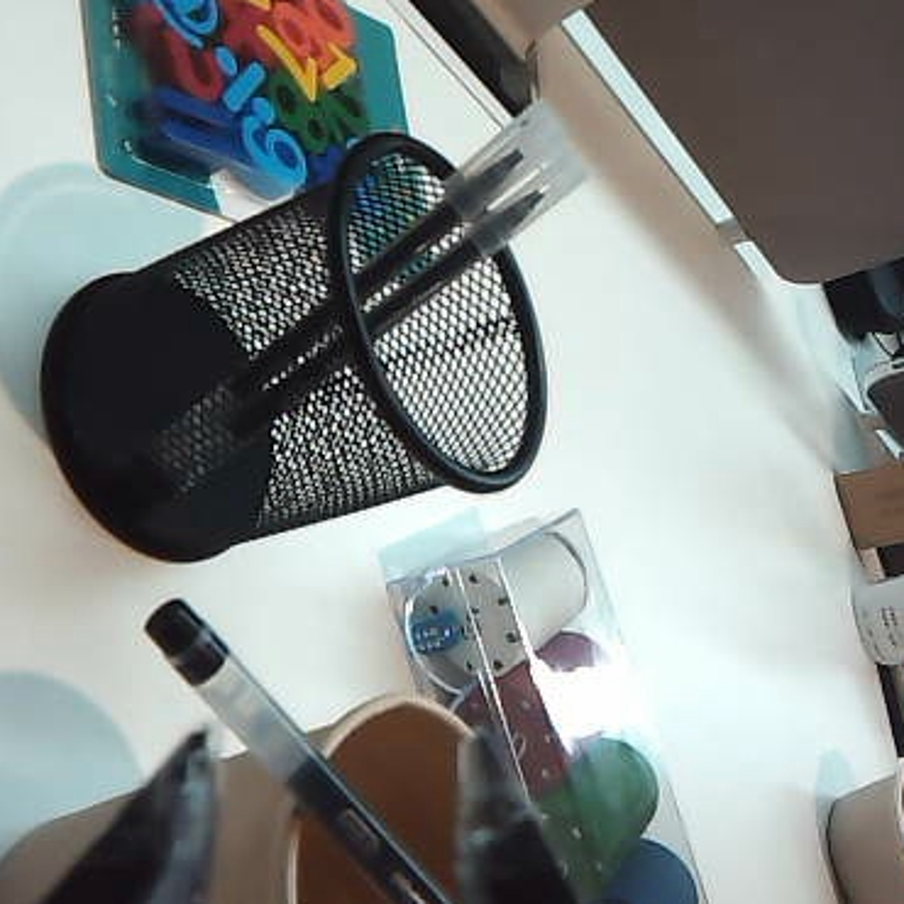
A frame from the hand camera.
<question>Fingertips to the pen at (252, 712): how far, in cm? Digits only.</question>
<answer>7.5</answer>
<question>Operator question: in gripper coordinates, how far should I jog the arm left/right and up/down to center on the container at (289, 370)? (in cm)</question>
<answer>left: 2.7; down: 4.5</answer>
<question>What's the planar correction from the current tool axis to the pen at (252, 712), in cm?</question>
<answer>left: 2.0; down: 5.0</answer>
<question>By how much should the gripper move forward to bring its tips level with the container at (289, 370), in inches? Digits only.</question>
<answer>5.7</answer>
